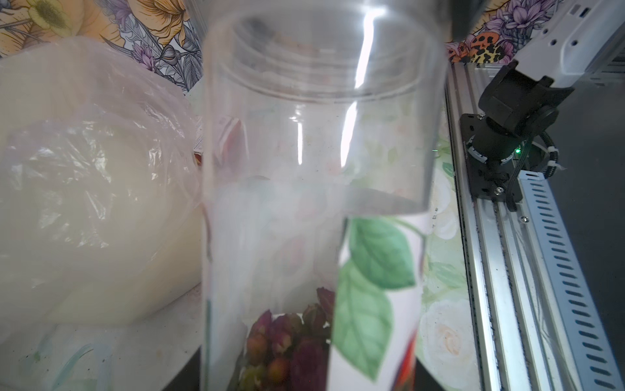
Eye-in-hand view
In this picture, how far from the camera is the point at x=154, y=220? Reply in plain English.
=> Estimated at 177 millimeters.
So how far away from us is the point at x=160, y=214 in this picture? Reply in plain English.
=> That's 181 millimeters.
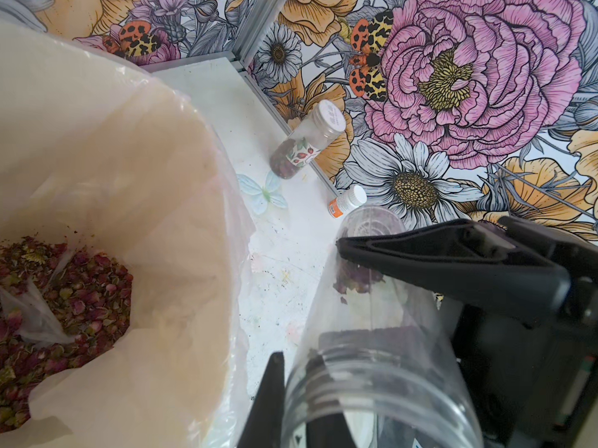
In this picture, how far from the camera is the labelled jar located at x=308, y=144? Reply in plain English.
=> Estimated at 507 millimeters.
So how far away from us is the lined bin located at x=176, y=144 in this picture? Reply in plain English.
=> That's 192 millimeters.
